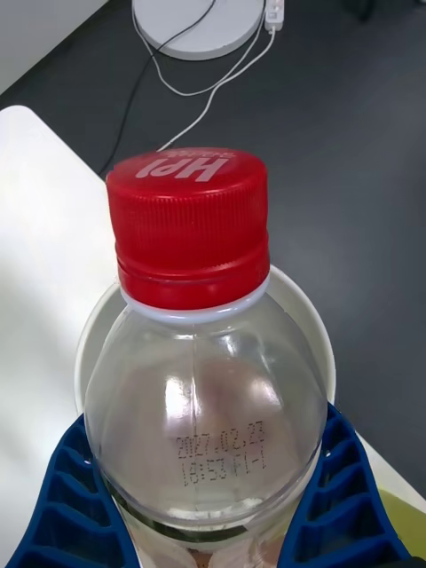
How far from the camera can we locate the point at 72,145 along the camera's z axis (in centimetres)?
147.1

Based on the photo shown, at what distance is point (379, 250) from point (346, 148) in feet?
1.439

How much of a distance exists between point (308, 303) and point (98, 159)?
1386 millimetres

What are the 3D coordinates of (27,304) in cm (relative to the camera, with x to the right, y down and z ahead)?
(-28.6, 2.8, 54.3)

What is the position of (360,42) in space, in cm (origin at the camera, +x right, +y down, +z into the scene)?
(65.9, -106.6, 150.1)

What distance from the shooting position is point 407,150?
4.428 feet

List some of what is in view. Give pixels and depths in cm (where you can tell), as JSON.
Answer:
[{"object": "red cap", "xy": [187, 218]}, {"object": "gray bin", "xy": [301, 306], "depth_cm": 29.3}]

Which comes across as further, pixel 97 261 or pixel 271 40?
pixel 271 40

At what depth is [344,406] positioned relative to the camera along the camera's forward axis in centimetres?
112.7

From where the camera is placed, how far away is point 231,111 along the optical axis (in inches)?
57.33

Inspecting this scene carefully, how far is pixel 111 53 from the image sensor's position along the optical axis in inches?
62.53

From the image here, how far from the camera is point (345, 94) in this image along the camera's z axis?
1436mm

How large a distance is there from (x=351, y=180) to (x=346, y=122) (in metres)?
0.264

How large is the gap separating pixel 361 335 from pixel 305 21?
1414 millimetres

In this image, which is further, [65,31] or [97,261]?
[65,31]

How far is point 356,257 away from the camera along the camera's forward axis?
125.4 centimetres

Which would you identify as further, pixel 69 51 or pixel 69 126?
pixel 69 51

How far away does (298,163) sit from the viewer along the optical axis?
53.91 inches
